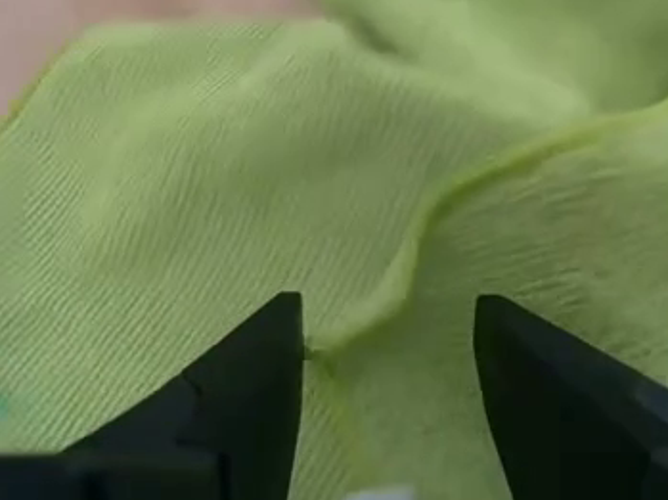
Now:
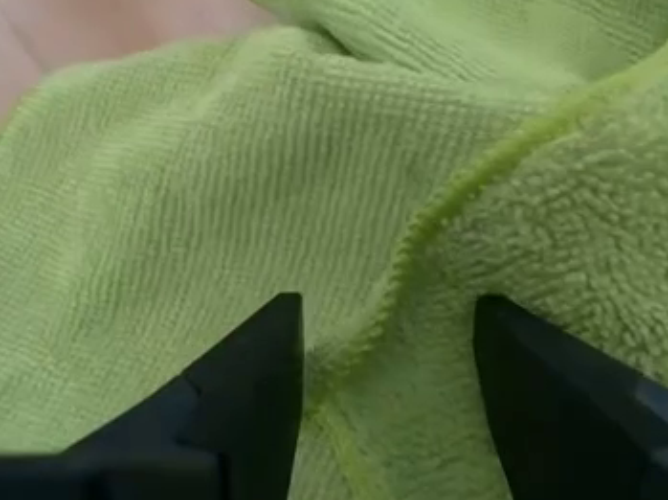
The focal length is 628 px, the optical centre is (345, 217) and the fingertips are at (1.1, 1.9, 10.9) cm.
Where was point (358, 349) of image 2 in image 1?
[359, 332]
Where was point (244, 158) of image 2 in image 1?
[279, 135]
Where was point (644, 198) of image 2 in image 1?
[635, 220]
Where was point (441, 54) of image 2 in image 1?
[469, 67]
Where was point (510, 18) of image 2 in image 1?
[538, 35]
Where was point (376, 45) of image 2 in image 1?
[412, 49]
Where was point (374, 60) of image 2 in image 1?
[408, 63]
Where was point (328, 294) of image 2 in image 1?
[338, 270]
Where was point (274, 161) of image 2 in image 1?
[306, 143]
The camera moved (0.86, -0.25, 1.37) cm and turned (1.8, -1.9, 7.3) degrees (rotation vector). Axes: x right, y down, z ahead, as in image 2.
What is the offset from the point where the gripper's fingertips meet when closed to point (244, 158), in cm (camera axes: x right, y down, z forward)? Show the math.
Match in image 1: (279, 135)
Lens distortion: small
With the camera's turn undone = (279, 135) rotated by (-1.8, 1.9, -7.3) degrees = (292, 163)
Disparity in x = 292 - 244 = 48 px
Pixels from centre = 292 - 345 = -53 px
Depth = (focal length · move right - pixels from centre · move ahead) / disparity = (628 · 0.86 - (-53) · 1.37) / 48 = (540.08 - (-72.61)) / 48 = 612.69 / 48 = 12.8 cm
Right of the camera = (x - centre x) · depth / focal length = (244 - 345) · 12.8 / 628 = -2.1 cm
Down from the camera = (y - centre y) · depth / focal length = (158 - 217) · 12.8 / 628 = -1.2 cm
From the fingertips = (right, down, depth) - fingertips = (-2.1, -1.2, 12.8) - (1.1, 1.9, 10.9) = (-3.2, -3.1, 1.9) cm
Between the fingers? no
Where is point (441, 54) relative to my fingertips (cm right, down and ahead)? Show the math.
Match in image 1: (469, 67)
Lens distortion: small
With the camera's turn undone = (469, 67) rotated by (-1.8, 1.9, -7.3) degrees = (471, 71)
Disparity in x = 471 - 441 = 30 px
Pixels from centre = 471 - 345 = 126 px
Depth = (focal length · move right - pixels from centre · move ahead) / disparity = (628 · 0.86 - 126 · 1.37) / 30 = (540.08 - 172.62) / 30 = 367.46 / 30 = 12.2 cm
Right of the camera = (x - centre x) · depth / focal length = (441 - 345) · 12.2 / 628 = 1.9 cm
Down from the camera = (y - centre y) · depth / focal length = (54 - 217) · 12.2 / 628 = -3.2 cm
From the fingertips = (right, down, depth) - fingertips = (1.9, -3.2, 12.2) - (1.1, 1.9, 10.9) = (0.8, -5.1, 1.3) cm
Between the fingers? no
